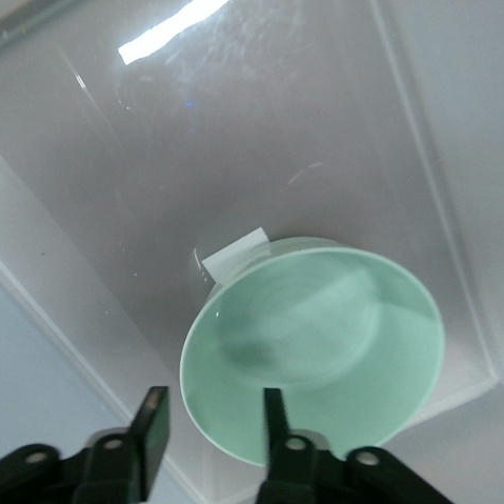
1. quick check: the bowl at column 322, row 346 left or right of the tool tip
right
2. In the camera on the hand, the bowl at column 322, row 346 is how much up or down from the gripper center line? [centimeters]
up: 0.6 centimetres
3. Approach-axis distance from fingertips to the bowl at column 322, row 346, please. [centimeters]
approximately 6.4 centimetres
